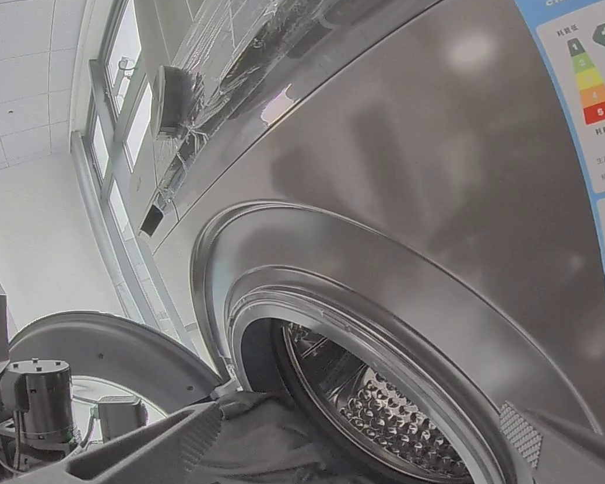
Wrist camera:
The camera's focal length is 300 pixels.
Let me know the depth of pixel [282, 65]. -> 13.3cm.
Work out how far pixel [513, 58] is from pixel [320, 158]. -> 9.0cm.
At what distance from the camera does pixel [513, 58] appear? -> 6.8cm.
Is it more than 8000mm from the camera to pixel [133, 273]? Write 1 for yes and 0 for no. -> 0
